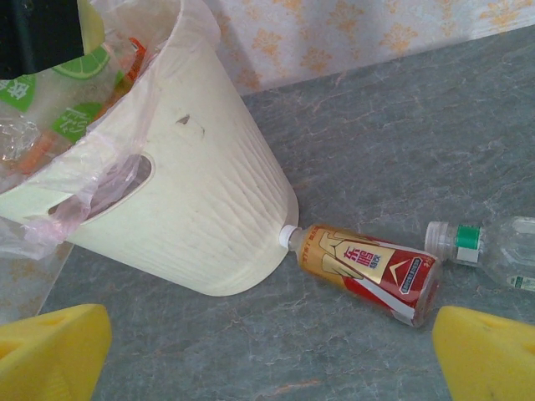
What is the depth value of the red-and-gold bottle at (368, 267) (inches)?
Answer:
12.7 inches
The red-and-gold bottle at (368, 267): left or right of the hand?
Answer:
Right
